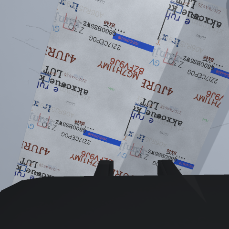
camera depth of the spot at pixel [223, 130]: 28.0 centimeters
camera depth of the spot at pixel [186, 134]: 28.3 centimeters
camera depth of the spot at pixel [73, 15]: 26.1 centimeters
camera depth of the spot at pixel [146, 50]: 26.5 centimeters
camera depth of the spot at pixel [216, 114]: 27.6 centimeters
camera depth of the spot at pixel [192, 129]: 28.1 centimeters
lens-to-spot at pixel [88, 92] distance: 27.8 centimeters
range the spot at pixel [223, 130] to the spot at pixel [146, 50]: 13.3 centimeters
